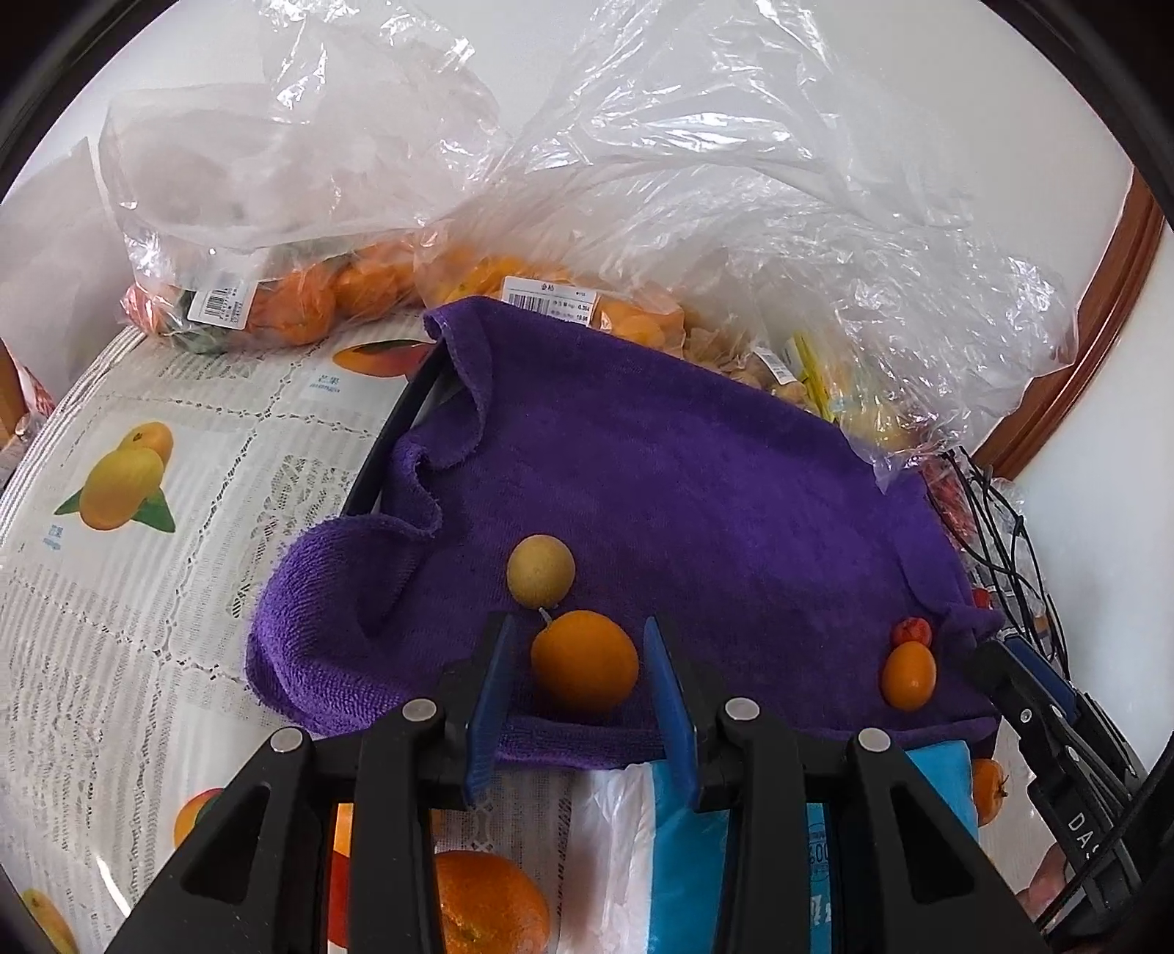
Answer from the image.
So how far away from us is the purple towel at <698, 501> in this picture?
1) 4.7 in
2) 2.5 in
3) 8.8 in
3
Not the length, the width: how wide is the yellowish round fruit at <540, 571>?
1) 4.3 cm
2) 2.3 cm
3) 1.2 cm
2
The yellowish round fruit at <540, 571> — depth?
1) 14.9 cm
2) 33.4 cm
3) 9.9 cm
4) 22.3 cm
1
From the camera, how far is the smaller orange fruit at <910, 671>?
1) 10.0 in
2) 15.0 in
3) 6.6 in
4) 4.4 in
3
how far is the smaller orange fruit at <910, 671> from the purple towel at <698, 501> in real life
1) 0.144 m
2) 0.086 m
1
